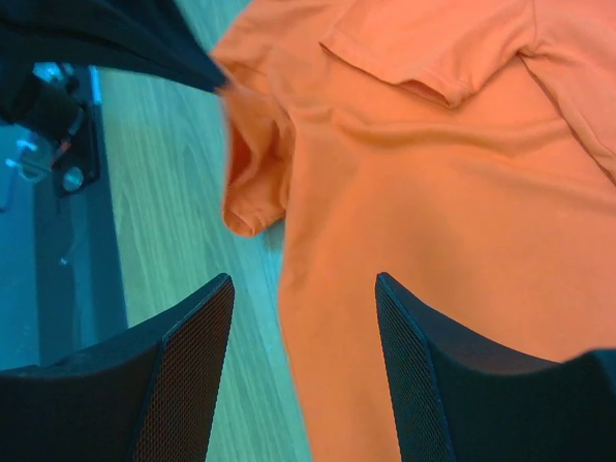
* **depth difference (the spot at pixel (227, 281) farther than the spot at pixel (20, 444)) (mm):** 93
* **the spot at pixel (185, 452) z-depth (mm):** 99
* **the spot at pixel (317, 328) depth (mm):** 327
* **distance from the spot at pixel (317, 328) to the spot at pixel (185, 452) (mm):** 233
